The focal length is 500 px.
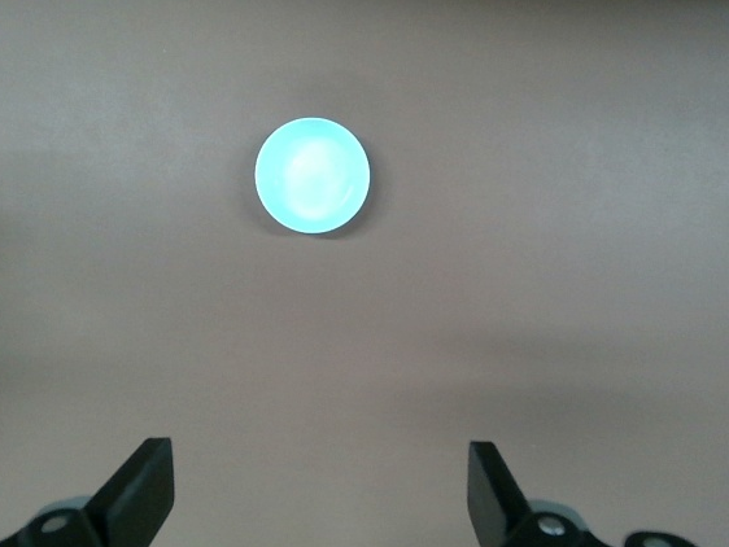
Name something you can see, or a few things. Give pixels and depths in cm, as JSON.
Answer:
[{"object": "blue bowl", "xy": [313, 175], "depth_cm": 56.4}]

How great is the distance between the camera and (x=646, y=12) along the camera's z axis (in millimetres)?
566

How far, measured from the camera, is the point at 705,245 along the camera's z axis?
600 mm

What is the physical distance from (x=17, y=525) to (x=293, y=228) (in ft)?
1.632

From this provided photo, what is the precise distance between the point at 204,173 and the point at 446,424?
0.412 m

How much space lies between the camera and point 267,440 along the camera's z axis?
0.604 meters

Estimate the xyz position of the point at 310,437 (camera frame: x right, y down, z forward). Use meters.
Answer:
(-0.065, 0.198, 0.606)

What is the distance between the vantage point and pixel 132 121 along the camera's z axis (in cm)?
55.5

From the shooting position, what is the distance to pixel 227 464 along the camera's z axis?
1.987 ft

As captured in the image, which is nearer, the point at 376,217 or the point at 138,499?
the point at 138,499

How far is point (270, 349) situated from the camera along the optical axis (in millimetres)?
592

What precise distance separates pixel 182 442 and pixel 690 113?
0.715 meters

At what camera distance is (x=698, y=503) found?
63.9cm

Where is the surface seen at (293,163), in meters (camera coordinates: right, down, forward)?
(-0.079, -0.123, 0.559)

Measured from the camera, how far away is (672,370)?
2.022 ft

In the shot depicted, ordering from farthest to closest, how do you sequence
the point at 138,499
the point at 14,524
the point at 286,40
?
the point at 14,524, the point at 286,40, the point at 138,499

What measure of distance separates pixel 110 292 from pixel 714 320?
0.722 m

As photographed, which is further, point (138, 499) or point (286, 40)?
point (286, 40)
